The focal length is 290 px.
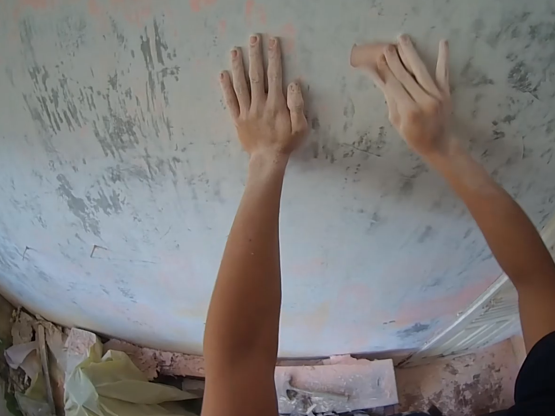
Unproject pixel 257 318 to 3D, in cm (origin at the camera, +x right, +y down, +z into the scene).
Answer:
(-2.3, 10.6, 26.6)

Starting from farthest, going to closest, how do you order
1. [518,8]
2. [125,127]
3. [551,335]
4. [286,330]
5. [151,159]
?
1. [286,330]
2. [151,159]
3. [125,127]
4. [518,8]
5. [551,335]

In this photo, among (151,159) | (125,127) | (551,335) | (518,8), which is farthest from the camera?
(151,159)

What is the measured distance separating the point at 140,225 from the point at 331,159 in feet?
1.394

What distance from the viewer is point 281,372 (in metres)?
1.221

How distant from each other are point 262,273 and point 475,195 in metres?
0.289

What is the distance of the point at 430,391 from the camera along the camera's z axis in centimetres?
145.2

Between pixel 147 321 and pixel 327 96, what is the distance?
109.8 cm

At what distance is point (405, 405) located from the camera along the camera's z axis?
1418 millimetres

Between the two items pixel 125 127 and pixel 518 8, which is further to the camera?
pixel 125 127

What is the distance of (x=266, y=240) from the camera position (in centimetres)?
32.9

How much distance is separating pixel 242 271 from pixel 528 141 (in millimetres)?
535

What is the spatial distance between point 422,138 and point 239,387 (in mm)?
344

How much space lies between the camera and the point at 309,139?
1.362 feet

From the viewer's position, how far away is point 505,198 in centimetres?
29.7

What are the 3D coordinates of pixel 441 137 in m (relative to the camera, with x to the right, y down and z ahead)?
(0.205, -0.092, 0.315)

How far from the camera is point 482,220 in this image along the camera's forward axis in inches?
12.61

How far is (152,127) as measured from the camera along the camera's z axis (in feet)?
1.320

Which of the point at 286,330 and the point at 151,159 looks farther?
the point at 286,330

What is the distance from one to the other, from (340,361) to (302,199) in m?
1.088

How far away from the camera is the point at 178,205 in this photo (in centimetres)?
52.7

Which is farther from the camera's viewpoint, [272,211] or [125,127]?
[125,127]

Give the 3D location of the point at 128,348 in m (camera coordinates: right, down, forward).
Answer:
(-0.903, 0.788, 1.355)
